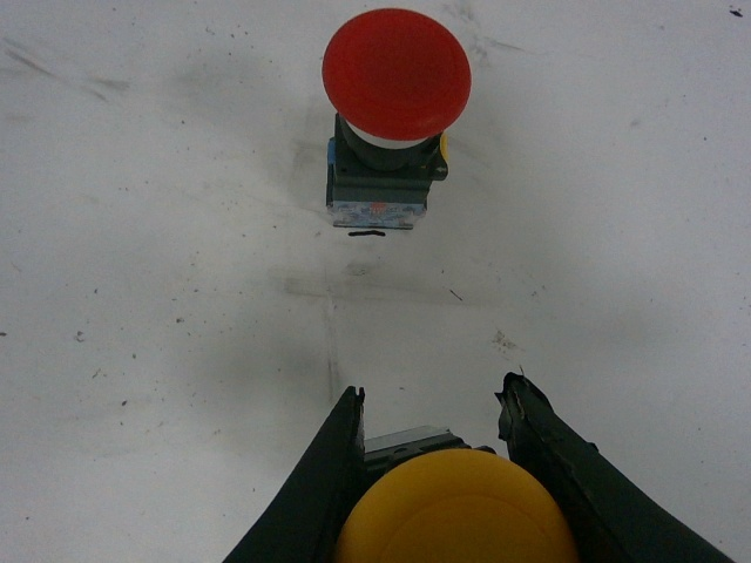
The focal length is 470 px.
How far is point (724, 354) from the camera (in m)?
0.188
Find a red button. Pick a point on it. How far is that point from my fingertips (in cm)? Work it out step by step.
Where the fingertips would meet: at (413, 392), depth ~ 10.0 cm
Red button: at (397, 79), depth ~ 11.8 cm
Forward = object depth - fingertip depth = 11.8 - 10.0 = 1.8 cm
Right of the fingertips ~ -0.3 cm
Down from the fingertips ~ -7.5 cm
Distance = sqrt(forward**2 + right**2 + down**2) = sqrt(1.8**2 + (-0.3)**2 + (-7.5)**2) = 7.7 cm
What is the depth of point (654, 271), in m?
0.194
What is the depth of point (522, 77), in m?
0.211
